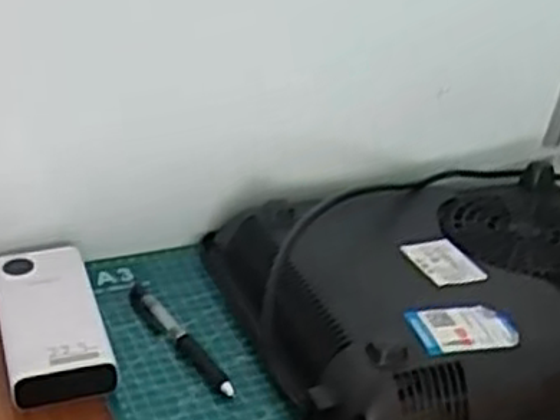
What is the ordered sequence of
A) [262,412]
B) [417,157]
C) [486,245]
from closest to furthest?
[262,412], [486,245], [417,157]

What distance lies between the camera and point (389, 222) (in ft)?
2.422

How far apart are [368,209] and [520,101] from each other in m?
0.196

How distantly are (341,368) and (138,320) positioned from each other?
6.73 inches

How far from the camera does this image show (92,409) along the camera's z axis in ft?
1.944

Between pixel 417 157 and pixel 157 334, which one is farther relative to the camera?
pixel 417 157

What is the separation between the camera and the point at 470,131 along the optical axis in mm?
841

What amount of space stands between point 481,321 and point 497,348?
26 mm

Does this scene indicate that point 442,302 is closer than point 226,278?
Yes

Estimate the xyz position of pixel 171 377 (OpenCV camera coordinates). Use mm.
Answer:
(-72, 111, 625)

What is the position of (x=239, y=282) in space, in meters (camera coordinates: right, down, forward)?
(-0.030, 0.053, 0.692)

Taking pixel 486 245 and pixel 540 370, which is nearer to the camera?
pixel 540 370

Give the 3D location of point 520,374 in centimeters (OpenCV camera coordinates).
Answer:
(15.0, 10.3, 59.9)

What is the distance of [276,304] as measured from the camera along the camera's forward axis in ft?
2.040

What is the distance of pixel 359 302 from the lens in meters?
0.666

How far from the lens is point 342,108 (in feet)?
2.430

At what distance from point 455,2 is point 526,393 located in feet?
0.958

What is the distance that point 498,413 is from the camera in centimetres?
58.4

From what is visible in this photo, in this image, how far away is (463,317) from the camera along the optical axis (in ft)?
2.049

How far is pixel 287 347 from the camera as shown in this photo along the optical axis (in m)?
0.625

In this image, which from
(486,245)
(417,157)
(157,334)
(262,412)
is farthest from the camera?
(417,157)

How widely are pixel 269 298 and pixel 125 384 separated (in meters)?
0.111

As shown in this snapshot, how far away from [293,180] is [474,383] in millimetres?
276
